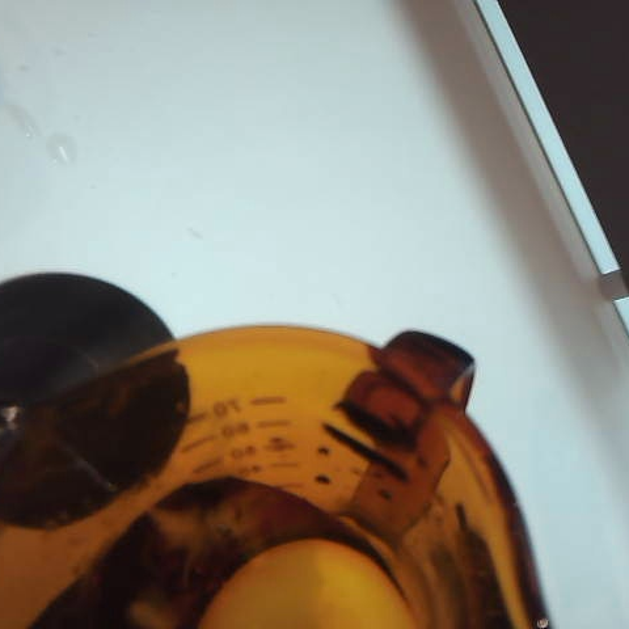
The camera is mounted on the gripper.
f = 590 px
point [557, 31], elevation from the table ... 5.4 cm
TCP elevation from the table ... 14.6 cm
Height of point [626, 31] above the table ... 9.6 cm
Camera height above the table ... 23.2 cm
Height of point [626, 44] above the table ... 9.3 cm
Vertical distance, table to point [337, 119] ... 0.0 cm
